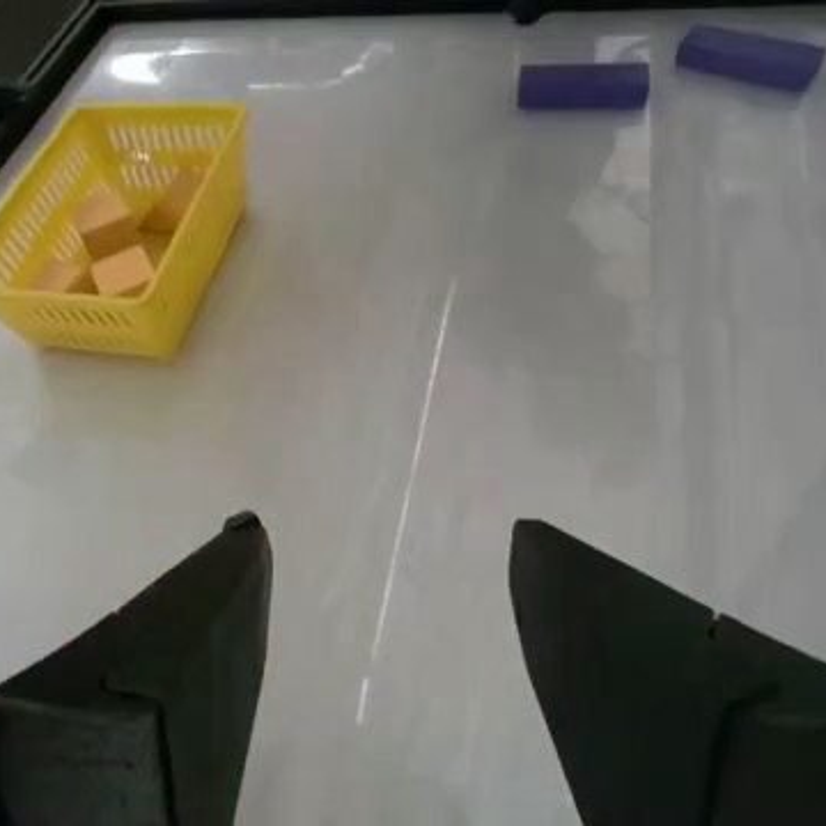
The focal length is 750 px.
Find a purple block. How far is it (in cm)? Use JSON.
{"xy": [756, 58], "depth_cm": 43.0}
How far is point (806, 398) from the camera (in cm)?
31.7
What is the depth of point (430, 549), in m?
0.305
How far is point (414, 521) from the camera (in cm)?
31.3
